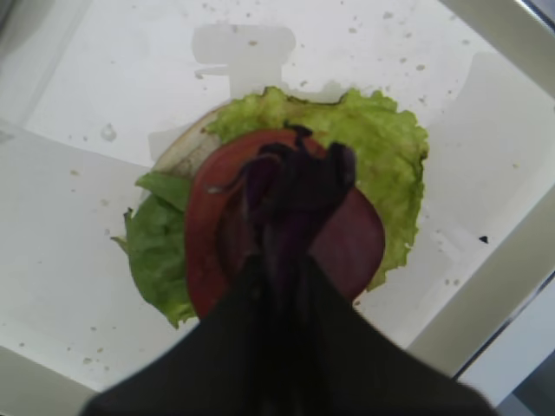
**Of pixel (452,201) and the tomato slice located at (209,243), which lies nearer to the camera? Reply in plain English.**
Between the tomato slice located at (209,243) and pixel (452,201), the nearer to the camera turns out to be the tomato slice located at (209,243).

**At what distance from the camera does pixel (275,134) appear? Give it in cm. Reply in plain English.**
The distance from the camera to pixel (275,134) is 15.2 cm.

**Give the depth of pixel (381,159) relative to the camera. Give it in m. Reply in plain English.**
The camera is separated from pixel (381,159) by 0.164 m.

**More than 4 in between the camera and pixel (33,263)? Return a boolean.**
True

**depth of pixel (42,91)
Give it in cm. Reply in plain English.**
Along the camera's viewing axis, pixel (42,91) is 16.6 cm out.

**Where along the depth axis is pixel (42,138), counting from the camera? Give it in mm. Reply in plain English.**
The estimated depth of pixel (42,138) from the camera is 171 mm.

